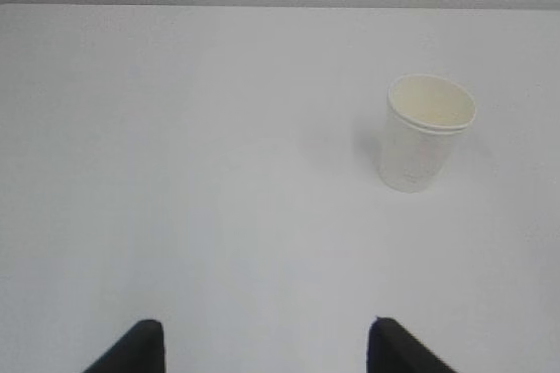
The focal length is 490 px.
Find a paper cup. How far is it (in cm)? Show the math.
Position in the image: (431, 110)
Edge pixels: (420, 189), (435, 75)
Span in the image = sqrt((435 - 420)**2 + (189 - 75)**2) = 115 px
True span ~ 10.3 cm
Distance = focal length * true span / span in the image = 490 * 10.3 / 115 = 43.9 cm
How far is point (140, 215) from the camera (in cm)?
45.6
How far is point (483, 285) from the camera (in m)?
0.413
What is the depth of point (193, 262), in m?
0.424
